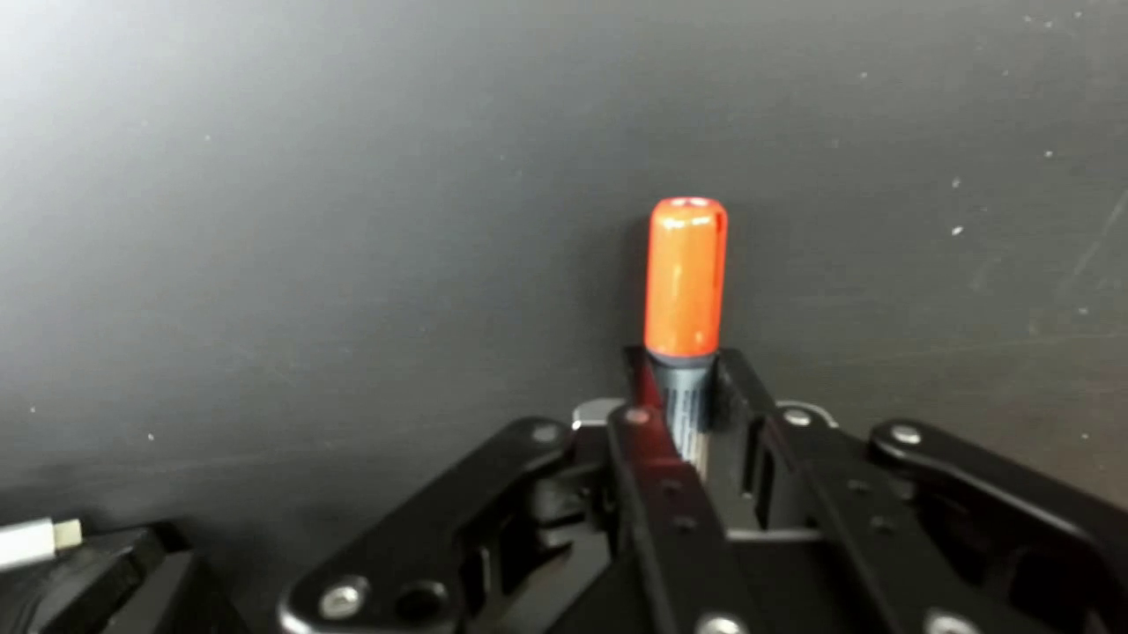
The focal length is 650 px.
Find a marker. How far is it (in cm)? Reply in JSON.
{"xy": [687, 218], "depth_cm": 15.1}
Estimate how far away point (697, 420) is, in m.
0.163
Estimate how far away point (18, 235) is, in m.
0.169
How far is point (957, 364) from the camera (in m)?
0.192
